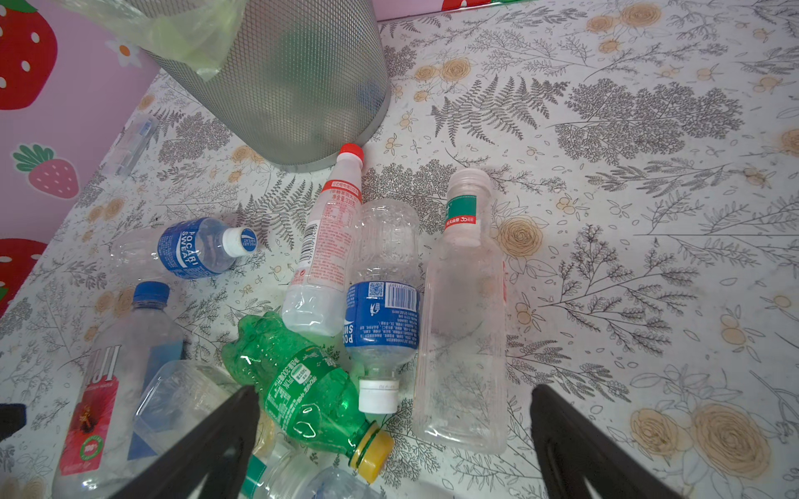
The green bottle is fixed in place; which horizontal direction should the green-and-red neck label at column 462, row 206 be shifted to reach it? Left
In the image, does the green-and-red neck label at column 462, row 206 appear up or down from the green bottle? Up
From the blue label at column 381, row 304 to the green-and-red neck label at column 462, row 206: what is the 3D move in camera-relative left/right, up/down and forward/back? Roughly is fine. Right 69mm / up 73mm / forward 29mm
